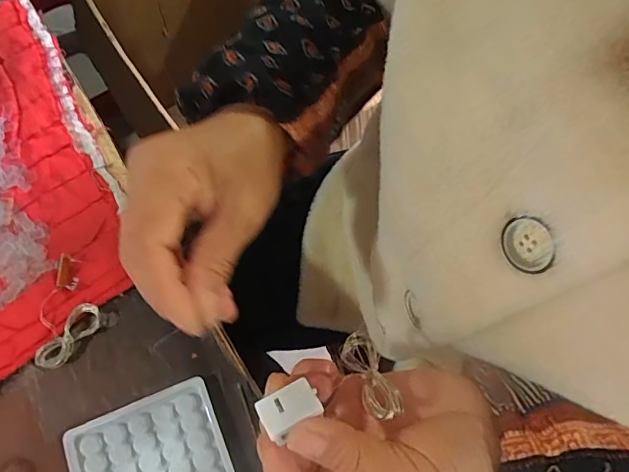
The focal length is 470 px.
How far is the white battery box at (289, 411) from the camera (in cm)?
21.5
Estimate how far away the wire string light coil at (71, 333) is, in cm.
32.2
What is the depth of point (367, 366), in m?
0.233
